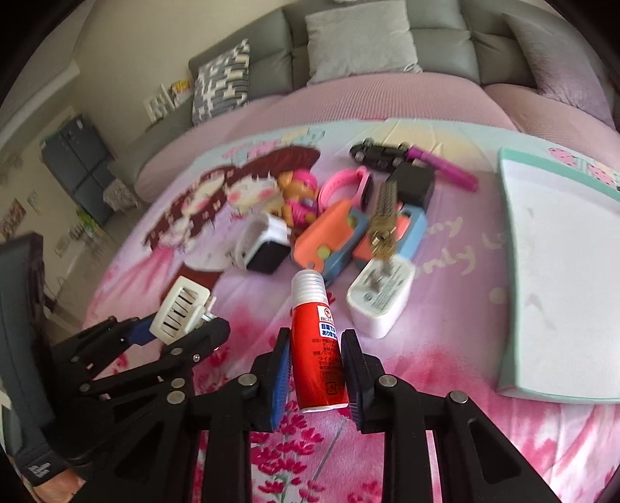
Of the black toy car at (382,158) and the white ribbed cap at (309,285), the camera is closer to the white ribbed cap.
The white wall charger at (375,311) appears at a camera distance of 5 inches.
